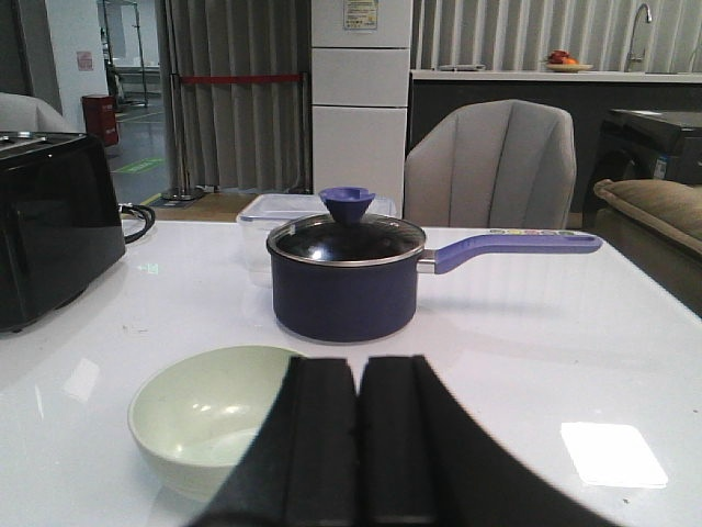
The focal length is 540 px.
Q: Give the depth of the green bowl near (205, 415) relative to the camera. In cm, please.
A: 43.5 cm
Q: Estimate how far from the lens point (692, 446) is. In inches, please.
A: 16.1 in
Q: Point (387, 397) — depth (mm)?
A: 100 mm
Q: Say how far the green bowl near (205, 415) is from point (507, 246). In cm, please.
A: 33.2 cm
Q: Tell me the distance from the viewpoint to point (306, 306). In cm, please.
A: 53.7 cm
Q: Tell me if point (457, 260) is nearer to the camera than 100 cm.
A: Yes
